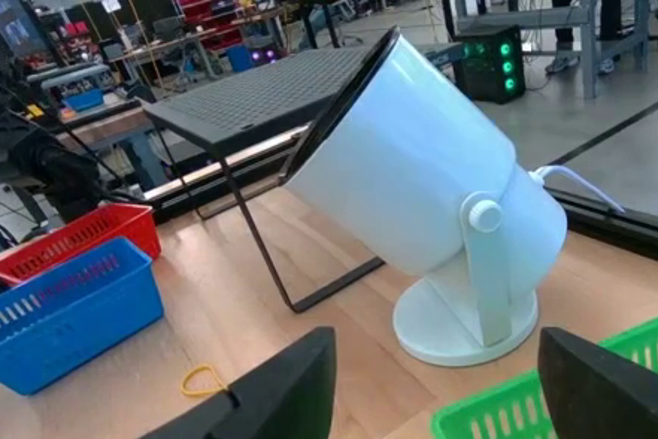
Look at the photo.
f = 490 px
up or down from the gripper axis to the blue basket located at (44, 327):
down
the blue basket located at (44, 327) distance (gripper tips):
40.2 cm
